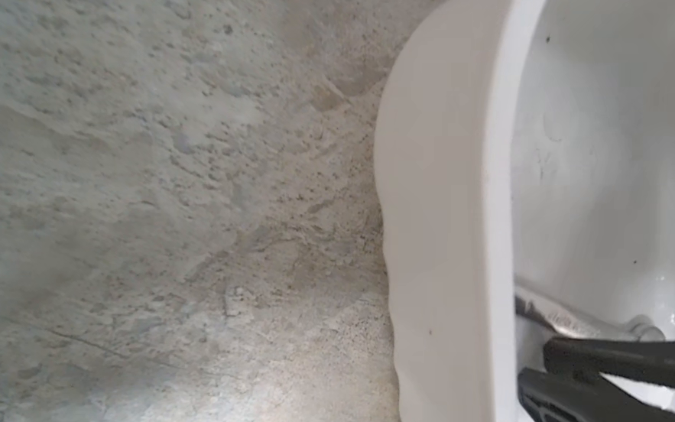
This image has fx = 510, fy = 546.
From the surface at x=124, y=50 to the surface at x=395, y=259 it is 73 millimeters.
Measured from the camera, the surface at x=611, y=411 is 129 millimeters away.
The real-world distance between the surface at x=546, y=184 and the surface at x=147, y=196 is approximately 113 millimeters.
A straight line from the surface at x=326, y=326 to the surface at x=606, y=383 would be 88 millimeters long.
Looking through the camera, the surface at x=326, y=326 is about 143 millimeters away.
